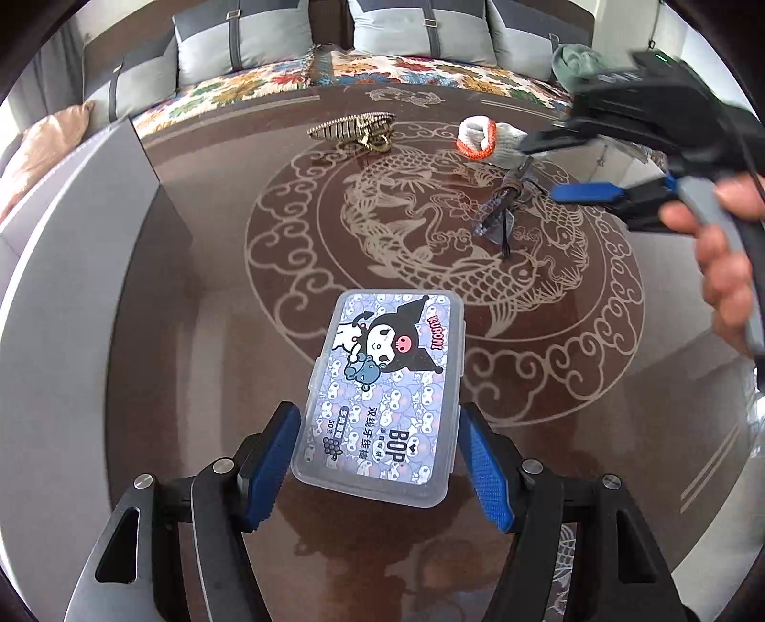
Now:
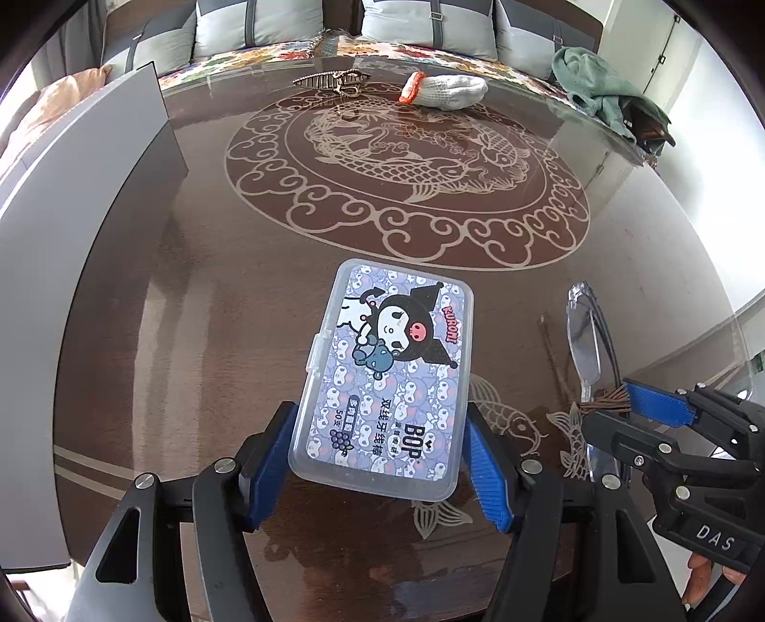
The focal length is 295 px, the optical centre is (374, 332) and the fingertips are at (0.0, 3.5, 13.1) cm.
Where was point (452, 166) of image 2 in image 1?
[521, 263]
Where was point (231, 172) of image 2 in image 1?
[260, 288]
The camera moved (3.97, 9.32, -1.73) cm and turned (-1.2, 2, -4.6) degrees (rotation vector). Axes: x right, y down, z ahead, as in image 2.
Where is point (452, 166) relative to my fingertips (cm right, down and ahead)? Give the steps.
Same point in image 1: (521, 263)
Lens distortion: too large to triangulate
Depth by eye ≈ 21.4 cm
Right of the camera ≈ 6.6 cm
Down from the camera ≈ -14.0 cm
Offset = (right, down, depth) − fingertips = (6.6, -14.0, 21.4) − (0.0, 3.5, 13.1) = (6.6, -17.5, 8.3) cm
Would closing now pinch that exact spot? no
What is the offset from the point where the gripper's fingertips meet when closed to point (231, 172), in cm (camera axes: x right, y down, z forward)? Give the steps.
Same point in image 1: (260, 288)
Lens distortion: too large to triangulate
Depth by eye ≈ 19.2 cm
Right of the camera ≈ -11.5 cm
Down from the camera ≈ -13.0 cm
Offset = (right, down, depth) − fingertips = (-11.5, -13.0, 19.2) − (0.0, 3.5, 13.1) = (-11.5, -16.5, 6.1) cm
Would closing now pinch that exact spot? no
